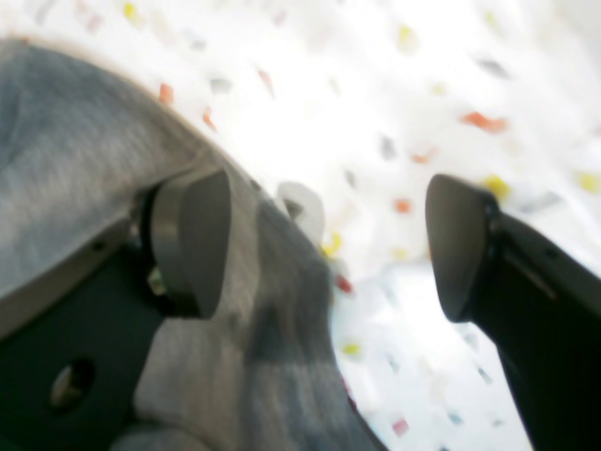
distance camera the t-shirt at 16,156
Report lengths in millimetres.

It's about 152 millimetres away.

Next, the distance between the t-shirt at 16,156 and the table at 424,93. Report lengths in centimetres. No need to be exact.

Around 17 centimetres, point to point.

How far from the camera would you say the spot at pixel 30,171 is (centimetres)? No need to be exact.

Roughly 15 centimetres.

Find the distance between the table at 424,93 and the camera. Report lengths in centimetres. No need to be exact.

About 14 centimetres.

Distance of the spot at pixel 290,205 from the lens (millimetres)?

Around 158 millimetres.

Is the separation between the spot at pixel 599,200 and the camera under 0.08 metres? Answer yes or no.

No

